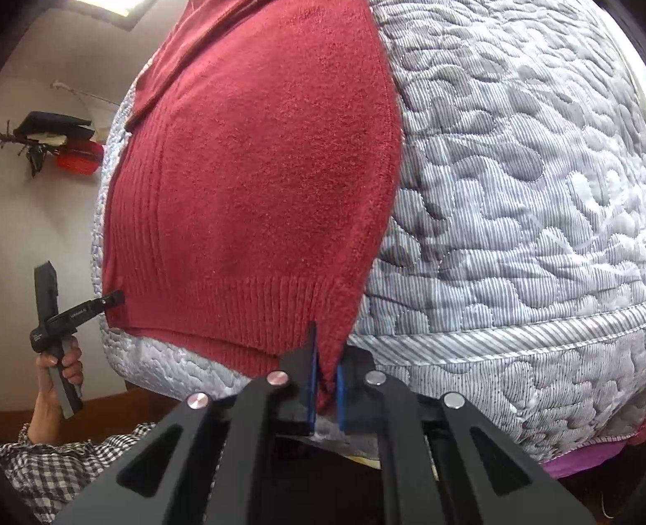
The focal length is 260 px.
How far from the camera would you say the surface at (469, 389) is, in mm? About 104 millimetres.
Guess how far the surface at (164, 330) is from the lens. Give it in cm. About 21.9 centimetres.
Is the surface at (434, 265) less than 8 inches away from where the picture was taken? Yes.
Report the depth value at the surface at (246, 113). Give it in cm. About 15.7 centimetres.
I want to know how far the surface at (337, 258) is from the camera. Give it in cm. About 13.1 centimetres.
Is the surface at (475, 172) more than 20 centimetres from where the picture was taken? No.
